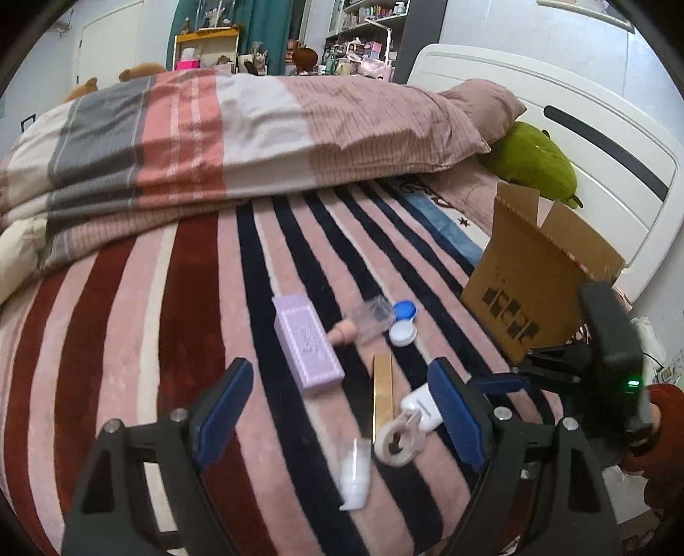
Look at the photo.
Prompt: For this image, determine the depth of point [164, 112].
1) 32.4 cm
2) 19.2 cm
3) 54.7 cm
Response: 1

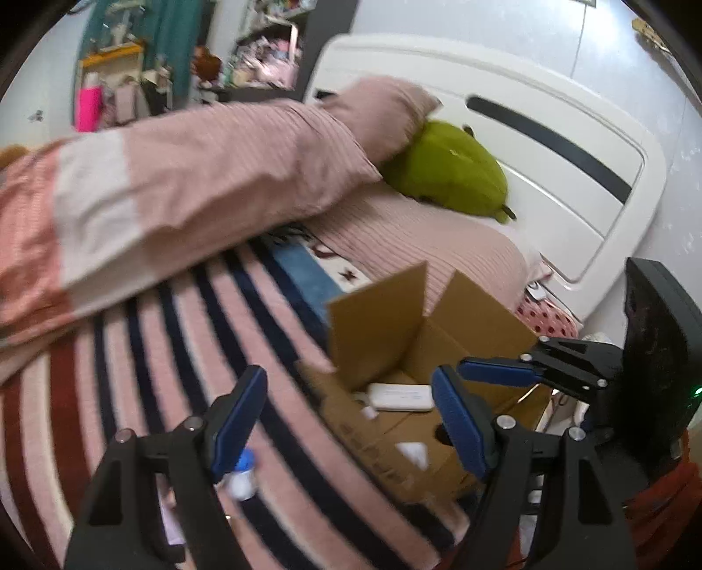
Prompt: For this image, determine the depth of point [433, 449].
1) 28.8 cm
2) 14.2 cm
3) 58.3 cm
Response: 1

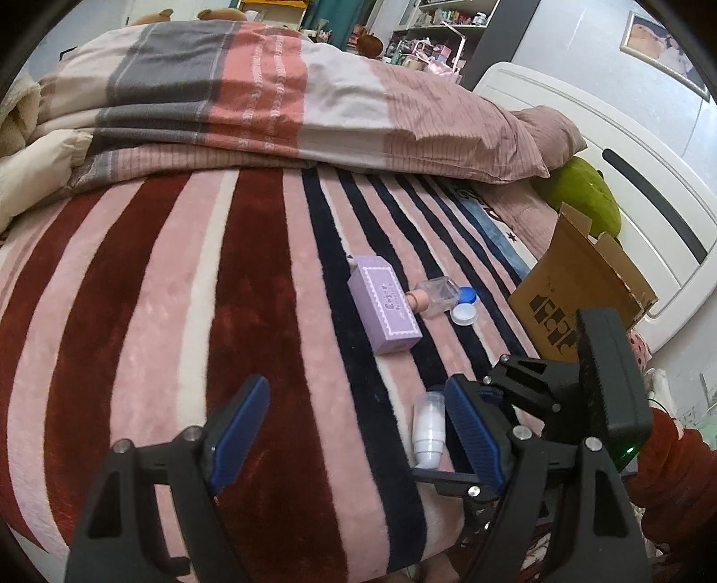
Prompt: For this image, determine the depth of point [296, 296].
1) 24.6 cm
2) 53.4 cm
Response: 1

